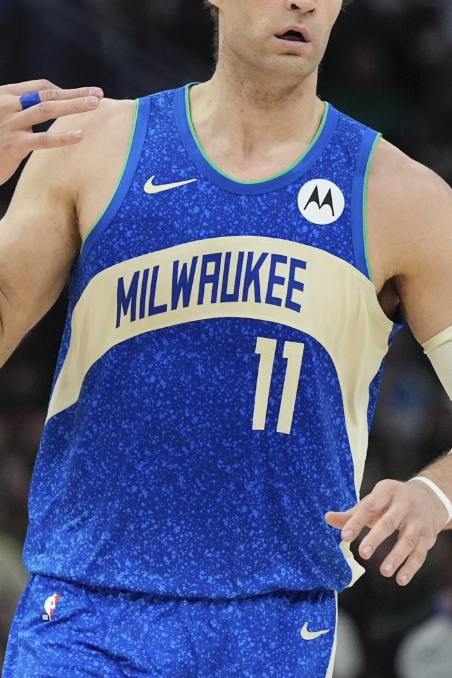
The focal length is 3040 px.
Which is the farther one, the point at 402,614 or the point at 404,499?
the point at 402,614

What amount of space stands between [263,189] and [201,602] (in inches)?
37.0

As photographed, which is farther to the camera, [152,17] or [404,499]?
[152,17]

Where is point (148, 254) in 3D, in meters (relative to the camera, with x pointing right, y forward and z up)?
(-0.17, 6.75, 0.19)

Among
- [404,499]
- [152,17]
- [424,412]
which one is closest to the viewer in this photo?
[404,499]

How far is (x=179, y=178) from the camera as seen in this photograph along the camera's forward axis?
6.84m

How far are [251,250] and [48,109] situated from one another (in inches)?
27.2

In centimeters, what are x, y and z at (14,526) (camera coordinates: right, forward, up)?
(-122, 1751, -108)

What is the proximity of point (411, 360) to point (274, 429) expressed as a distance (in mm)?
13891

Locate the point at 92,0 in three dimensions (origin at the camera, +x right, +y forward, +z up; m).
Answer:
(-1.08, 24.54, 2.74)

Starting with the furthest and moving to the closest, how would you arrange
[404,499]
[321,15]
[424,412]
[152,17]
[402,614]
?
1. [152,17]
2. [424,412]
3. [402,614]
4. [321,15]
5. [404,499]

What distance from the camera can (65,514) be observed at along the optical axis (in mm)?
6781

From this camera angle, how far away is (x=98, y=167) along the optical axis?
271 inches

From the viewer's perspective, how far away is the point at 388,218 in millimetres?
6831

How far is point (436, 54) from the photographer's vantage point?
83.7ft

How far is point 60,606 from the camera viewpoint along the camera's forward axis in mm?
6608

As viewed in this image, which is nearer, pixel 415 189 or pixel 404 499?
pixel 404 499

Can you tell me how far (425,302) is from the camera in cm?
691

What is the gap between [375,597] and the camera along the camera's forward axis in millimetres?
15058

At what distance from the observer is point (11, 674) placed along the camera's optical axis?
6.63 metres

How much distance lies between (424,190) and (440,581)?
825 cm

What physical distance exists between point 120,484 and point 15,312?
0.49m

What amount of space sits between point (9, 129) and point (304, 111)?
43.1 inches
